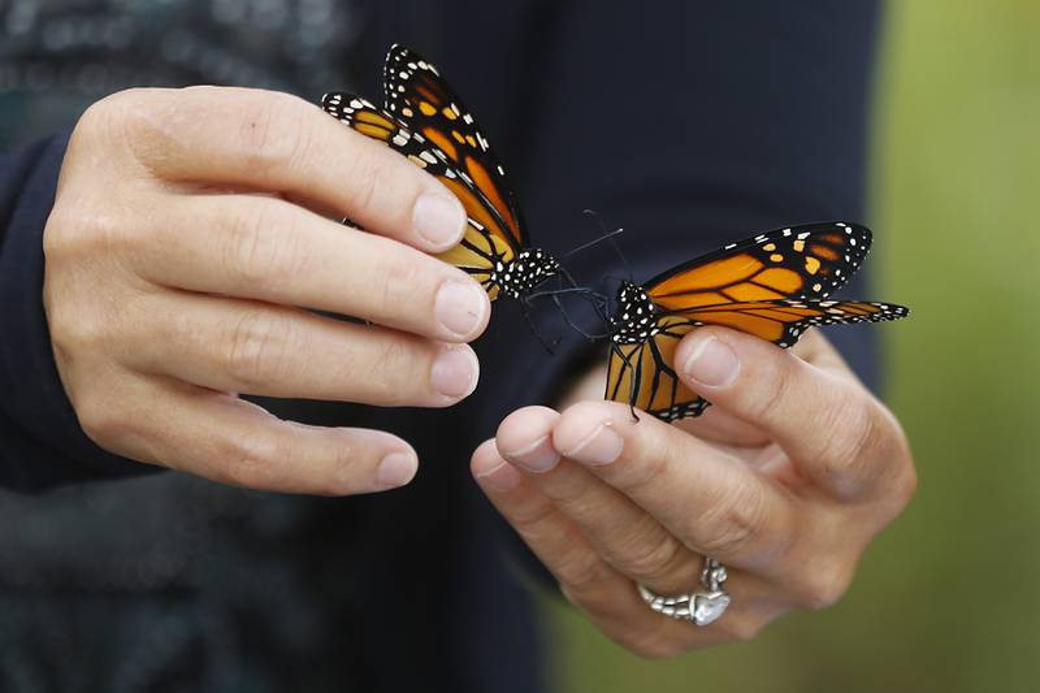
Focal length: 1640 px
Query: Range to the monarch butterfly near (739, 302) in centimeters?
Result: 33.9
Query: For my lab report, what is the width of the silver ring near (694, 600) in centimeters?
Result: 1.8
